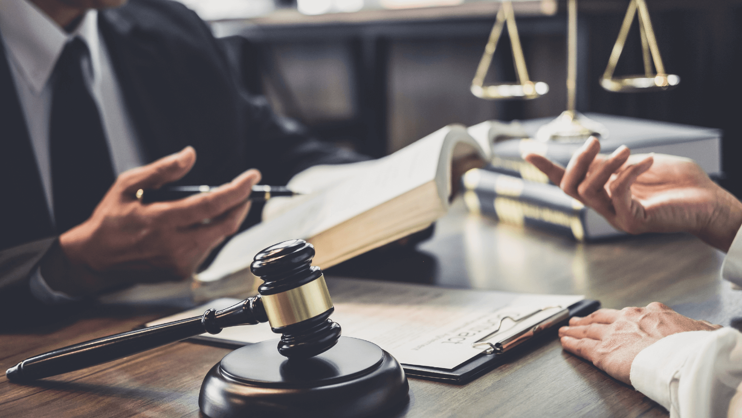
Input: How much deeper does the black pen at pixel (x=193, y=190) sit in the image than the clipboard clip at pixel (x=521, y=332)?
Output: about 21.1 cm
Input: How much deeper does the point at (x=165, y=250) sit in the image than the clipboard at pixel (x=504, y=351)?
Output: about 20.9 cm
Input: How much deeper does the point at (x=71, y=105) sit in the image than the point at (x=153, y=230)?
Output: about 22.8 cm
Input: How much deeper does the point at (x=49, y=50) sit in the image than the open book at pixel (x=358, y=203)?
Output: about 32.5 cm
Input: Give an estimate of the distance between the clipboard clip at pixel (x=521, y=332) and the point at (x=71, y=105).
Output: about 64.9 cm
